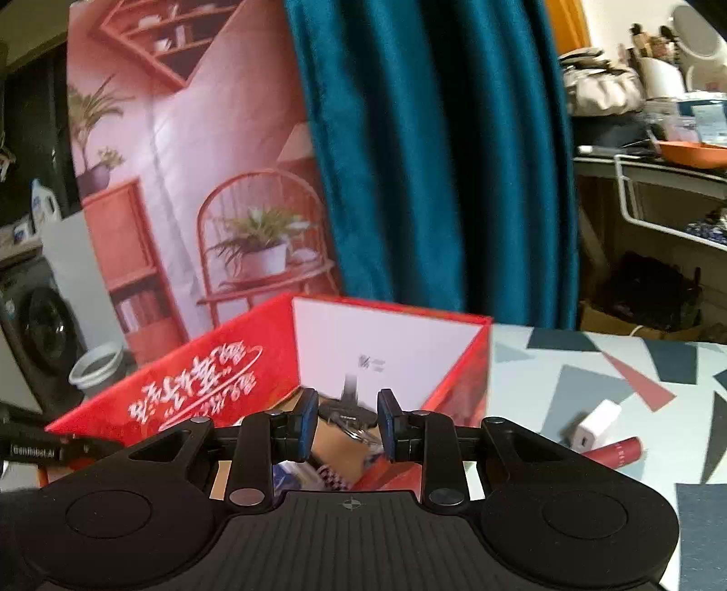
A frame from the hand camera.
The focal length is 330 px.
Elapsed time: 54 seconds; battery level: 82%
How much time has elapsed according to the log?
54 seconds
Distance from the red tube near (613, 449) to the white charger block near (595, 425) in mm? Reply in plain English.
The distance is about 29 mm.
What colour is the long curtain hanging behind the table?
Teal blue
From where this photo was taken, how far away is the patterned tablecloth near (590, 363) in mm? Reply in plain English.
Around 349 mm.
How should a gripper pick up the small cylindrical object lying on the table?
Grip gently across its sides so it doesn't roll
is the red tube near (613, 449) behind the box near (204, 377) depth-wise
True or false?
false
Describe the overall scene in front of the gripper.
A black gripper faces an open box holding assorted items, on a table with a geometric pattern where a couple of small objects also lie. Behind it are a curtain, a printed backdrop showing a chair and plants, and a cluttered shelf. A front-loading washing machine stands at the far left.
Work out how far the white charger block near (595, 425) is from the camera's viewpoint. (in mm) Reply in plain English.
The depth is 226 mm.
